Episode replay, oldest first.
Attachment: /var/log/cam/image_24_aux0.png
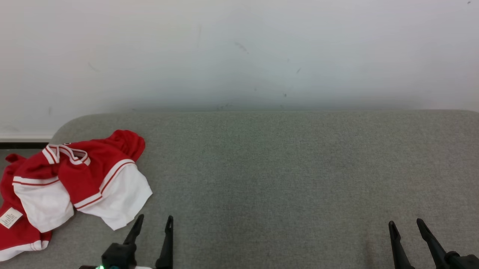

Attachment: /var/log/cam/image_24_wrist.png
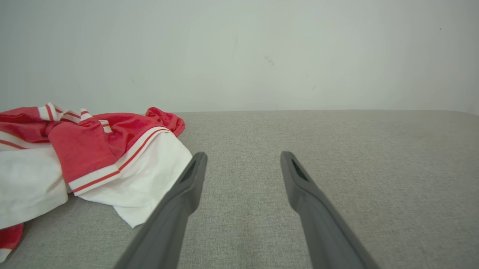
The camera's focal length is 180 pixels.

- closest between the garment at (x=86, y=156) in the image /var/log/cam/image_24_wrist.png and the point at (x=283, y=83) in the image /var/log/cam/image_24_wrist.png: The garment at (x=86, y=156) in the image /var/log/cam/image_24_wrist.png.
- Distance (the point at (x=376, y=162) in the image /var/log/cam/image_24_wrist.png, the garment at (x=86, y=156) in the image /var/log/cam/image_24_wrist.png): 37 centimetres.
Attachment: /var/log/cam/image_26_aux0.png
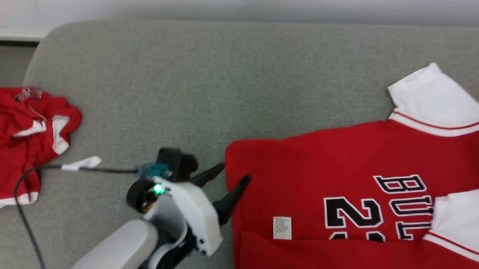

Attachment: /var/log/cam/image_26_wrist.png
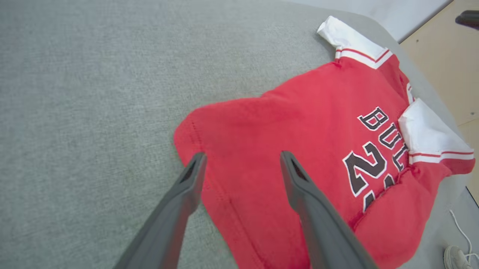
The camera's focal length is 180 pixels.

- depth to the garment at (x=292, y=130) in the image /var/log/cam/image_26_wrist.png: 18 centimetres.
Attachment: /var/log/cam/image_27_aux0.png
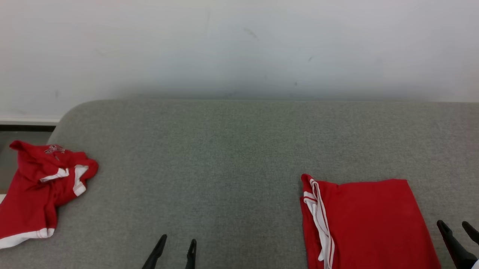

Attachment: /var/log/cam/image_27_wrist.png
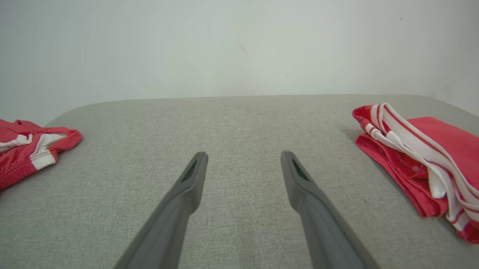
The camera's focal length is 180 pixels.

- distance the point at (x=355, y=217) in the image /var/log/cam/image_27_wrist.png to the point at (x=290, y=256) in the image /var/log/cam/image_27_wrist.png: 8 centimetres.
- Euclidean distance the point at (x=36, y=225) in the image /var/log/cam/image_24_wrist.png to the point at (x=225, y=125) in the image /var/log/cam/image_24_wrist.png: 29 centimetres.
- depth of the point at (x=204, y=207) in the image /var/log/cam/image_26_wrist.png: 13 centimetres.
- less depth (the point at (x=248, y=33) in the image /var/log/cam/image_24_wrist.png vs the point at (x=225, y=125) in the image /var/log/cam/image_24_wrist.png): The point at (x=225, y=125) in the image /var/log/cam/image_24_wrist.png.
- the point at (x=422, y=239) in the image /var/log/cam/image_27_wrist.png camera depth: 17 centimetres.
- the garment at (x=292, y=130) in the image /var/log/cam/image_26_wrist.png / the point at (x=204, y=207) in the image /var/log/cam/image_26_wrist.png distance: 11 centimetres.
